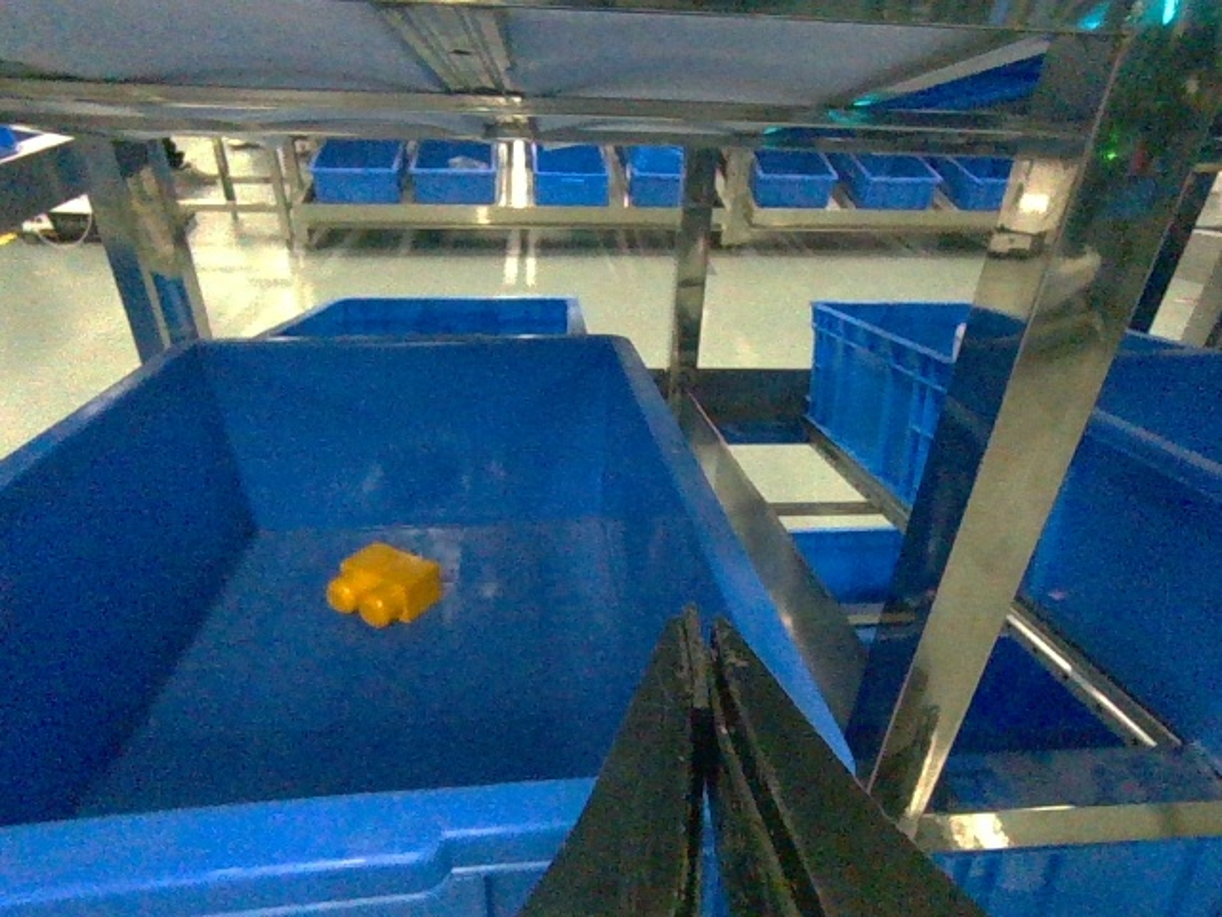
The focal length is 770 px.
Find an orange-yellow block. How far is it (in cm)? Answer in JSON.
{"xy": [388, 583], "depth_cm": 54.1}
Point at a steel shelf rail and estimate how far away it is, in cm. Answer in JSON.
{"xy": [1110, 138], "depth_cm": 22.7}
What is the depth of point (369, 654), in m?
0.515
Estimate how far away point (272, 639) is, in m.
0.528
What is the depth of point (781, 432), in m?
1.106
